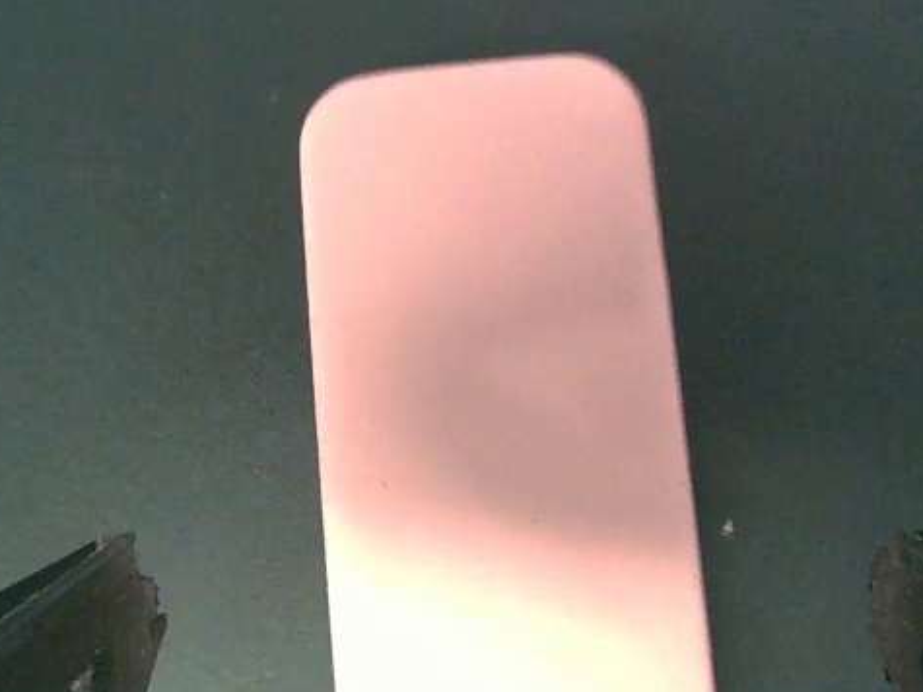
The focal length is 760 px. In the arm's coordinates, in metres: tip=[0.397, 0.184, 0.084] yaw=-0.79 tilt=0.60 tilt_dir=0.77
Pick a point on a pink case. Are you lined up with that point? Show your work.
Pink case: pixel (513, 580)
Going straight down, the gripper lands at: (510, 527)
Gap right in the picture ≈ 0.001 m
Gap up in the picture ≈ -0.009 m
Picture right, in the arm's axes = (cos(yaw), sin(yaw)) = (cos(-0.79), sin(-0.79)) = (0.704, -0.710)
Picture up, in the arm's axes = (-sin(yaw), cos(yaw)) = (0.710, 0.704)
Move = gap right * picture right + gap up * picture up = 0.001 * (0.704, -0.710) + (-0.009) * (0.710, 0.704) = (-0.006, -0.007) m
Goal = tip + move = (0.397, 0.184) + (-0.006, -0.007) = (0.391, 0.177) m
Distance to move = sqrt((-0.006)^2 + (-0.007)^2) = 0.009 m
Lined up (within 0.02 m)? 0.009 < 0.02, so yes
